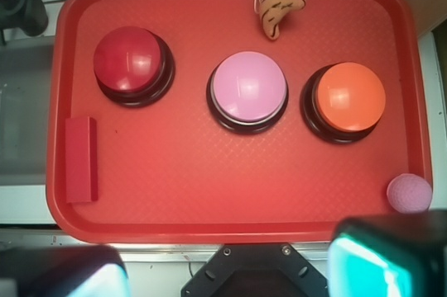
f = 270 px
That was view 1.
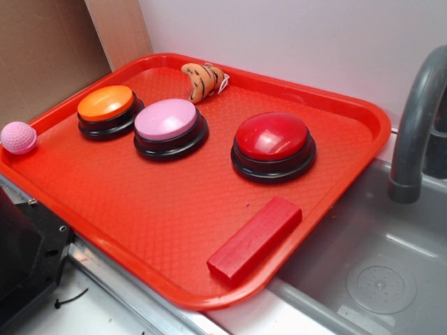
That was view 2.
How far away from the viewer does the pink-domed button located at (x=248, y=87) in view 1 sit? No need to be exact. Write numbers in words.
twenty-six centimetres
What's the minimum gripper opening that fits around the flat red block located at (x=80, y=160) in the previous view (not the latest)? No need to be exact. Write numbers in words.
three centimetres
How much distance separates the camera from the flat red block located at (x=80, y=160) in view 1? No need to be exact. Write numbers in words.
twenty-eight centimetres
